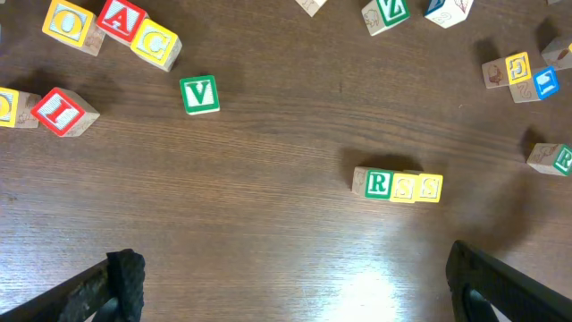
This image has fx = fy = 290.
Relative to the end effector, the green-faced cube at (197, 86) falls on the left.
The gripper's remaining advance to be level with the green-faced cube at (197, 86) is 18.9 cm.
Seen from the hand camera, aiming at the green-faced cube at (197, 86) calls for a shift up.
